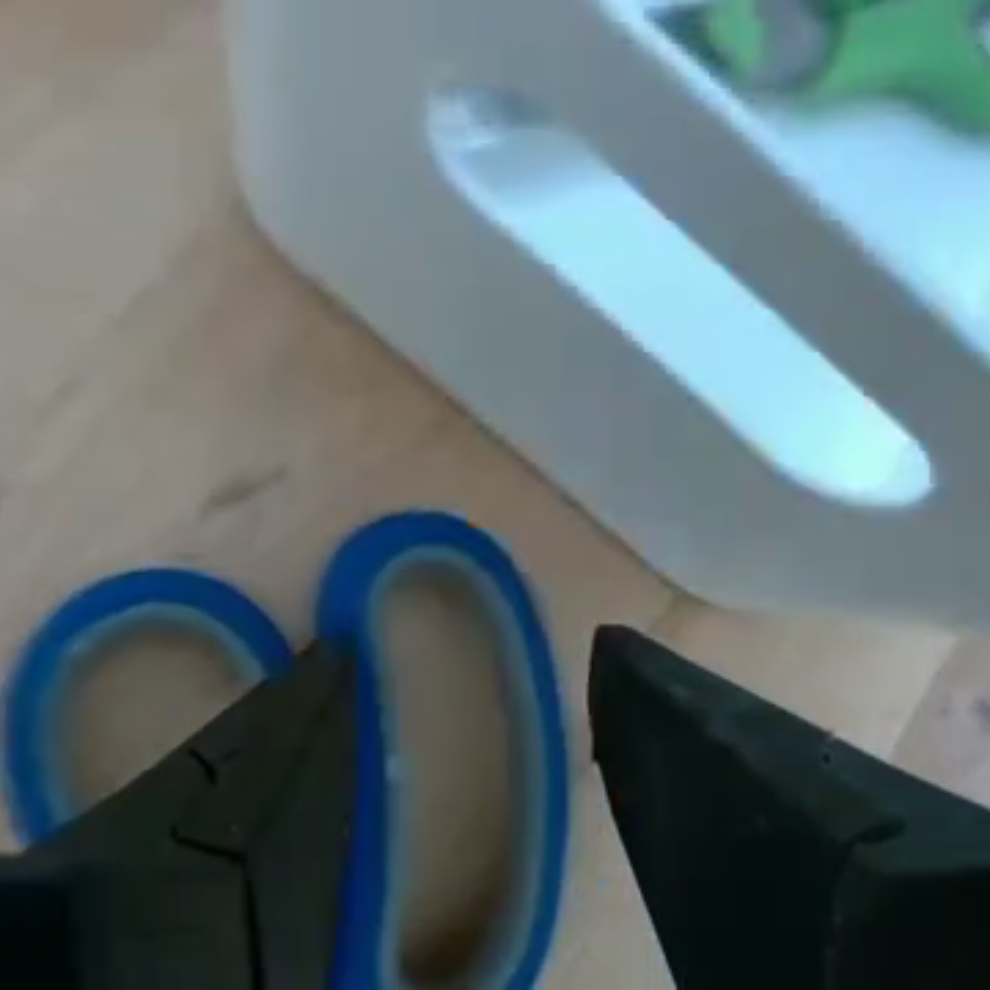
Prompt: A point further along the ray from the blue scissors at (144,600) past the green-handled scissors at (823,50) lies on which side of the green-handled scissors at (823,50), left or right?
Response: Right

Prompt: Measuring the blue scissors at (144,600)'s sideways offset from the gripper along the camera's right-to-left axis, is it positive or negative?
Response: Positive

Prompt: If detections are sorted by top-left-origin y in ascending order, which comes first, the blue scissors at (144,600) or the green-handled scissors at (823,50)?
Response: The green-handled scissors

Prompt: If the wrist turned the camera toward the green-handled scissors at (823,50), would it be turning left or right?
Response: Right

